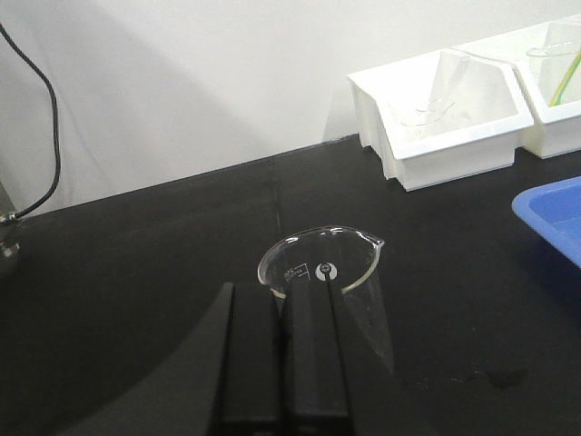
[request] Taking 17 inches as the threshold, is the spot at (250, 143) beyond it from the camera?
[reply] yep
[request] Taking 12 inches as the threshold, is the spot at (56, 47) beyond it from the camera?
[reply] yep
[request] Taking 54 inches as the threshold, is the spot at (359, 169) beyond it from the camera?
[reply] nope
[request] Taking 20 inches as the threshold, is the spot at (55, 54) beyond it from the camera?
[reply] yep
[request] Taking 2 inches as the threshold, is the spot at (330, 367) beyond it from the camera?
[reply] yep
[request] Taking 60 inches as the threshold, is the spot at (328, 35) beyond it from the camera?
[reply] nope
